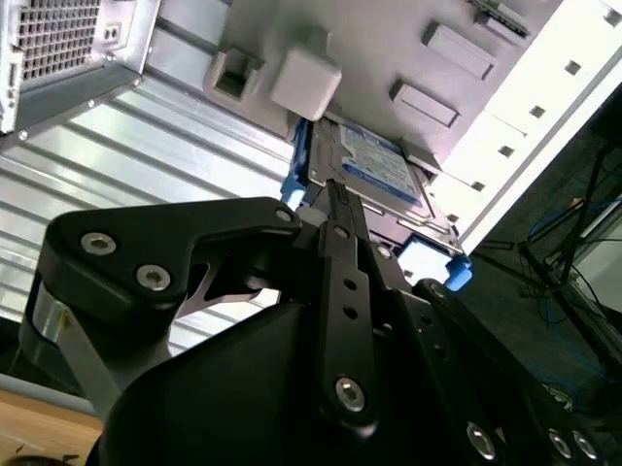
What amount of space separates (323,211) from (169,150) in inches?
10.27

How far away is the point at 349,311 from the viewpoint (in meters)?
0.086

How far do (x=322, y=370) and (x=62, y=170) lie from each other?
400 millimetres

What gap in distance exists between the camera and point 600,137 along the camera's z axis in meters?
1.148

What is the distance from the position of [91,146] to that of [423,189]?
0.302 meters

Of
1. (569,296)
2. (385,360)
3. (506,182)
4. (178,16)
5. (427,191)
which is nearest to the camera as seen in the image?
(385,360)

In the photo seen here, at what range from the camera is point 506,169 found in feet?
1.167

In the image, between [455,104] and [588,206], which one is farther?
[588,206]

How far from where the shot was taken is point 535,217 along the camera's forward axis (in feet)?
4.279

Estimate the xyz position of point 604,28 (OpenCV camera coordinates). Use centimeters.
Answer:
(22.5, -15.5, 29.2)

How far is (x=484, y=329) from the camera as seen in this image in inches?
4.24

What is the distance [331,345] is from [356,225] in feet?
0.235

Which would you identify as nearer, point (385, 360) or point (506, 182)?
point (385, 360)

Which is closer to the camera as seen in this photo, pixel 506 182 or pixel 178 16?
pixel 178 16

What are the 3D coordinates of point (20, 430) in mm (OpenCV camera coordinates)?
(-644, 446, 849)

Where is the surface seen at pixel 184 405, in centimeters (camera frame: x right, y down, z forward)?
(-1.9, 2.6, 5.7)

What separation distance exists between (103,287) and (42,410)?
103.8 centimetres

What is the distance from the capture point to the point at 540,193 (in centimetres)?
125.5

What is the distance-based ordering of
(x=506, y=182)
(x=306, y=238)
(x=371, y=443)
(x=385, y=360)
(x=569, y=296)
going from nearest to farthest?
(x=371, y=443), (x=385, y=360), (x=306, y=238), (x=506, y=182), (x=569, y=296)

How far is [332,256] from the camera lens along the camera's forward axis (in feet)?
0.331

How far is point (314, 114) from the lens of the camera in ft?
0.629

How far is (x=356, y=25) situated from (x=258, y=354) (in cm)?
28.8

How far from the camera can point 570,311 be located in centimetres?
102.9
